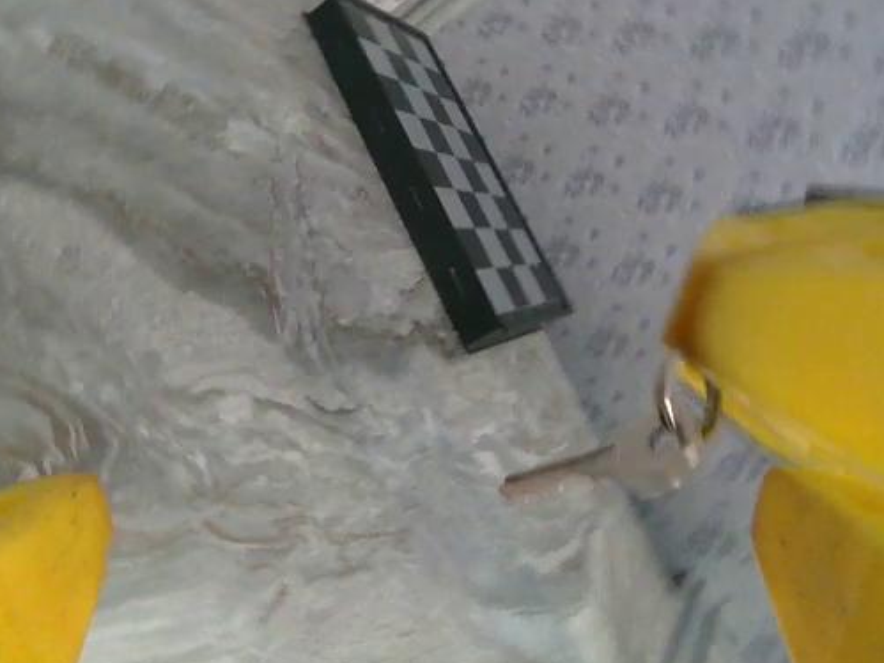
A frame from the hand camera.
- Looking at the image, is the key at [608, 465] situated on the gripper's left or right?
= right
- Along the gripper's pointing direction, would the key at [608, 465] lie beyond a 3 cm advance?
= No
